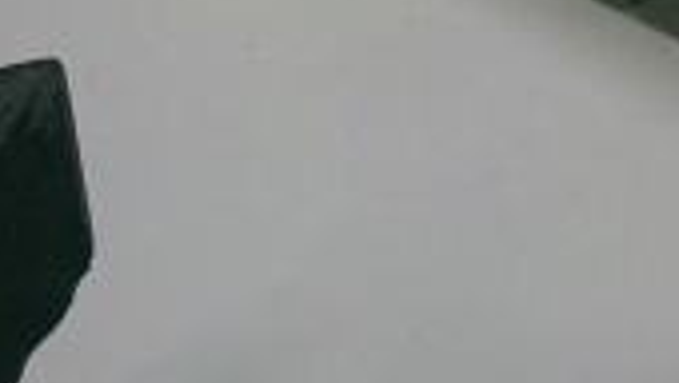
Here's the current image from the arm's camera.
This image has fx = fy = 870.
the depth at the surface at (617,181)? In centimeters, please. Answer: 20.4 centimeters.
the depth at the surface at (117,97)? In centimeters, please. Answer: 24.3 centimeters.
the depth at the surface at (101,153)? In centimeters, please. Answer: 22.3 centimeters.
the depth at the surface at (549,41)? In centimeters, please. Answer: 25.5 centimeters.
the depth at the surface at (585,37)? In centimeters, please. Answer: 25.6 centimeters.
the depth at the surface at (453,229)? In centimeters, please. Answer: 19.5 centimeters.
